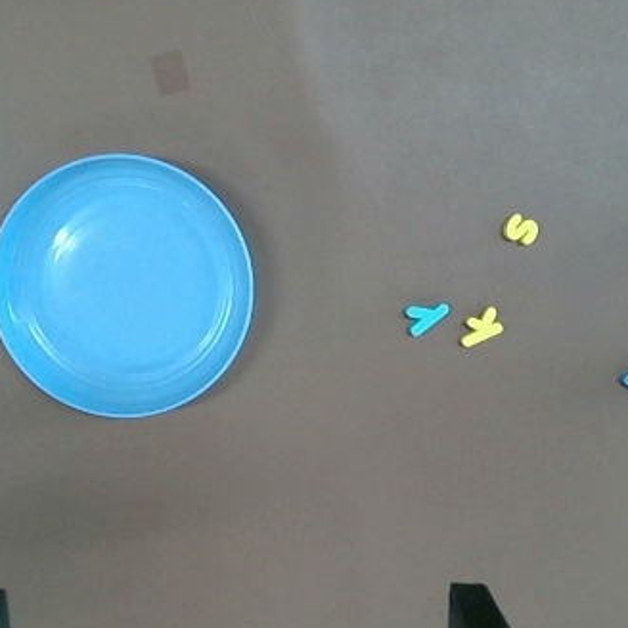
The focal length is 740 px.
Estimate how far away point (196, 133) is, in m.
0.563
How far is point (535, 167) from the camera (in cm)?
57.1
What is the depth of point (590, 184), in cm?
57.4
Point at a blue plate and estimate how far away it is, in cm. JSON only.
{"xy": [123, 265], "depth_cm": 56.9}
